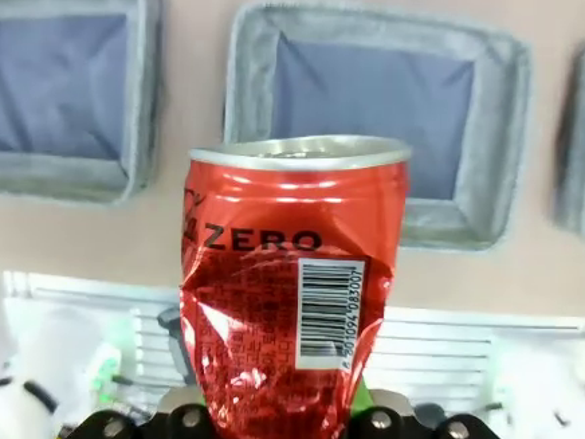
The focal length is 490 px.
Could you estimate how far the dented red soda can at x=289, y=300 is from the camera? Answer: 4 inches from the camera.
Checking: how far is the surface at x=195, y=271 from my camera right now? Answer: Roughly 4 inches.
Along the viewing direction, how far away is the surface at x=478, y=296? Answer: Its depth is about 22 inches.
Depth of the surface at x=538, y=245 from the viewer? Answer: About 21 inches from the camera.
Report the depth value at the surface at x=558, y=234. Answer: I'd estimate 21 inches.
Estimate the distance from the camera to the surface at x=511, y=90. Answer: 18 inches from the camera.
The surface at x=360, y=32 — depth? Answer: It's 18 inches away.
